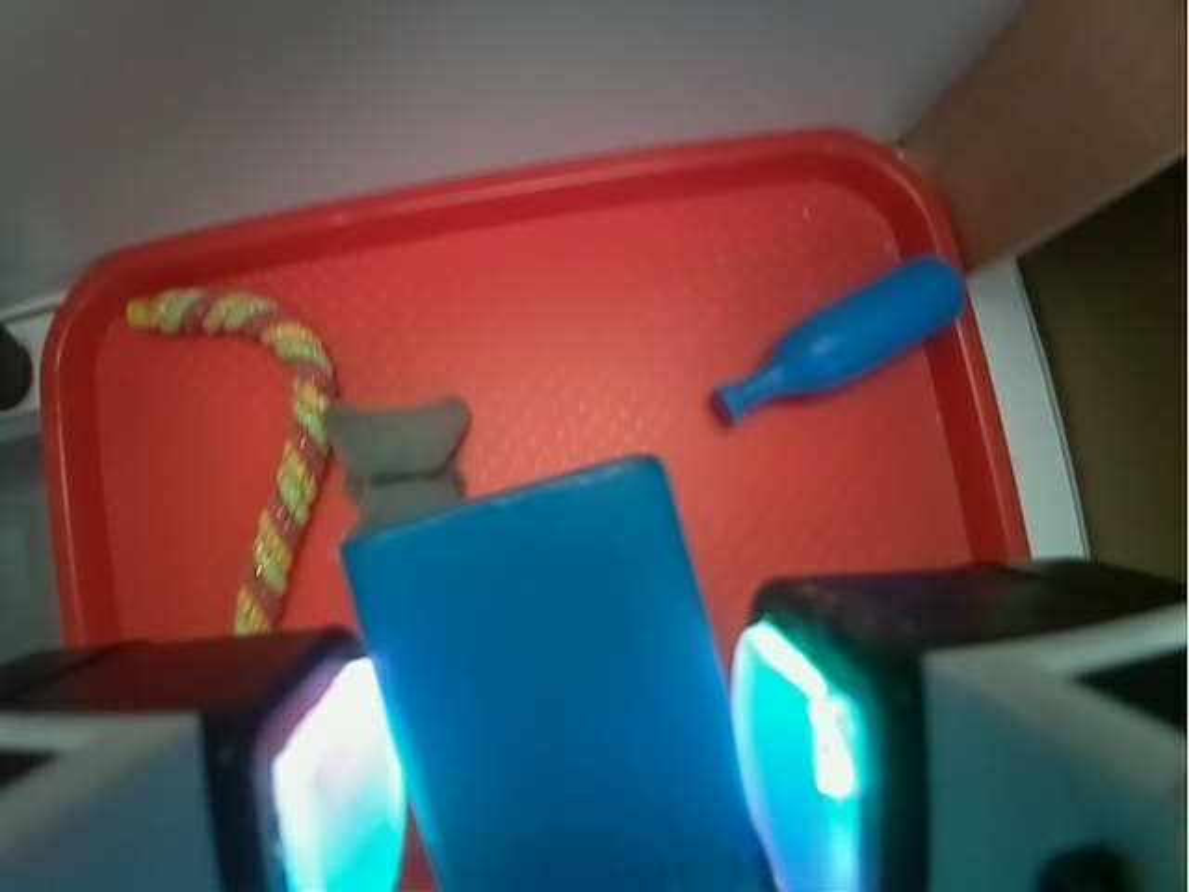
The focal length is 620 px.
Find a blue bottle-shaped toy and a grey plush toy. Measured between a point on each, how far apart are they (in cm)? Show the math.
Blue bottle-shaped toy: pixel (848, 342), depth ~ 25.0 cm
Grey plush toy: pixel (400, 446), depth ~ 24.3 cm
Gap in the image plane ~ 18.7 cm
Depth gap = 25.0 - 24.3 = 0.7 cm
Straight-line distance = sqrt(gap in the image plane**2 + depth gap**2) = sqrt(18.7**2 + 0.7**2) = 18.7 cm
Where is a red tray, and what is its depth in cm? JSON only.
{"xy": [558, 242], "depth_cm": 28.0}
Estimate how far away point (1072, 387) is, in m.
0.264
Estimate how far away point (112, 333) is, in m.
0.277
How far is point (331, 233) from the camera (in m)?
0.273
